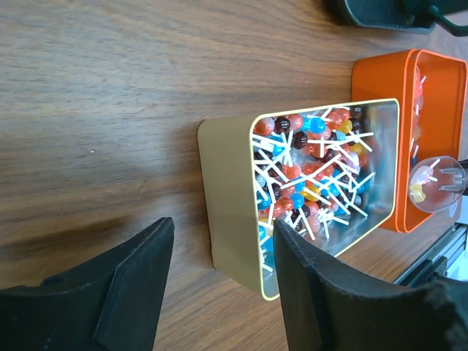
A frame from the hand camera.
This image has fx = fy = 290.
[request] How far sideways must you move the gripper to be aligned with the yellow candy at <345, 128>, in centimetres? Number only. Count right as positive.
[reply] 11.1
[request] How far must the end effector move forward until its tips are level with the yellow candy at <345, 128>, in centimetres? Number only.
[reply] 13.5
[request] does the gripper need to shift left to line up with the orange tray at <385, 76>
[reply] no
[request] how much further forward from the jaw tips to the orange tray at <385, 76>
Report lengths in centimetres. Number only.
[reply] 17.0
